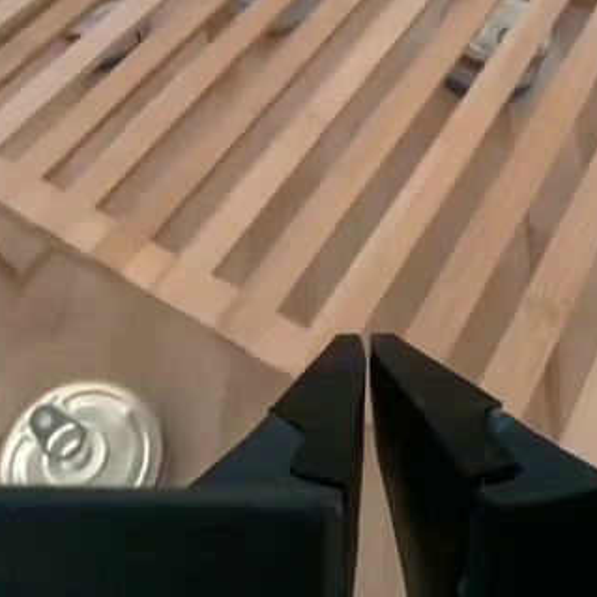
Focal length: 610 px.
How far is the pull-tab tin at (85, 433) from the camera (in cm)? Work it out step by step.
Real size: about 7.9 cm
Endpoints: (7, 431), (162, 435)
Apparent size = sqrt((162 - 7)^2 + (435 - 431)^2) = 155 px
Distance from the camera = focal length * real size / apparent size = 610 * 7.9 / 155 = 31.1 cm
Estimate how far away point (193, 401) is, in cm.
36.3
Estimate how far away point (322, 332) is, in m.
0.20
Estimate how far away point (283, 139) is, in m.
0.24
